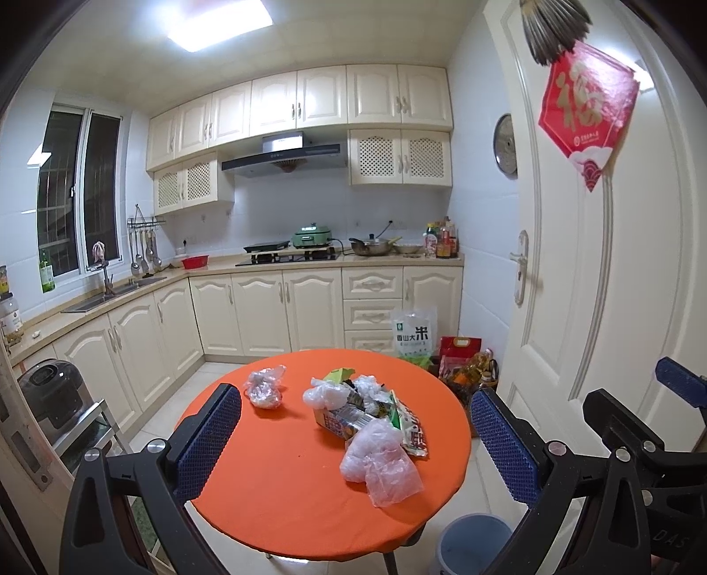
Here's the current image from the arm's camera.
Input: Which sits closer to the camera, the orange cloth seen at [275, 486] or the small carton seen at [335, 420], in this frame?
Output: the orange cloth
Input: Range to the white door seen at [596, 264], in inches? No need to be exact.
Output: 17 in
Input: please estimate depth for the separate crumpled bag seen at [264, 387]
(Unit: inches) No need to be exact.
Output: 22 in
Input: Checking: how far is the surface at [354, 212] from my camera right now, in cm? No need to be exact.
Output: 229 cm
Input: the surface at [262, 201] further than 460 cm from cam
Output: nope
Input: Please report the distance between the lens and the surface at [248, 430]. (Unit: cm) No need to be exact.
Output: 49 cm
